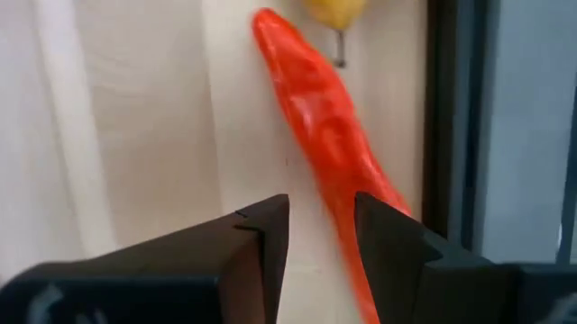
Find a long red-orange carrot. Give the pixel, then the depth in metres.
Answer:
[315, 126], 0.097 metres

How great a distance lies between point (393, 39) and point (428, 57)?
0.017m

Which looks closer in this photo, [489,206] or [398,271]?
[398,271]

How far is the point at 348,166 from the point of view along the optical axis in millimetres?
101

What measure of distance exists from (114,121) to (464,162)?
144 mm

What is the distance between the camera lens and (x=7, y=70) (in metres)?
0.107

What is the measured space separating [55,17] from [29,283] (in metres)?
0.109

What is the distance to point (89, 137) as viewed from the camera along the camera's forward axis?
11.4 centimetres

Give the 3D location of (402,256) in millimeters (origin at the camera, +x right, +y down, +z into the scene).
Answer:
(27, 22, 68)

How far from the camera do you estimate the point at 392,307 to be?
7.4cm

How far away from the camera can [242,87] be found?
4.33 inches

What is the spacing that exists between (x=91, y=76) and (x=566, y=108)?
0.192 m

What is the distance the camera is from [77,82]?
0.108 meters

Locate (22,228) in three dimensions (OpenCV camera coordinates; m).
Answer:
(-0.111, 0.028, 0.121)

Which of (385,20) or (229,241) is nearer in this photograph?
(229,241)

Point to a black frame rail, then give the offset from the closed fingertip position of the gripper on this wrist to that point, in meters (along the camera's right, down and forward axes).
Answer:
[455,117], offset (0.057, -0.037, 0.007)

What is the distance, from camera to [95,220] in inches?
4.81

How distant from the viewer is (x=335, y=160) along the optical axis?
100 mm

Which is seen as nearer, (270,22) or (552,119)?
(270,22)
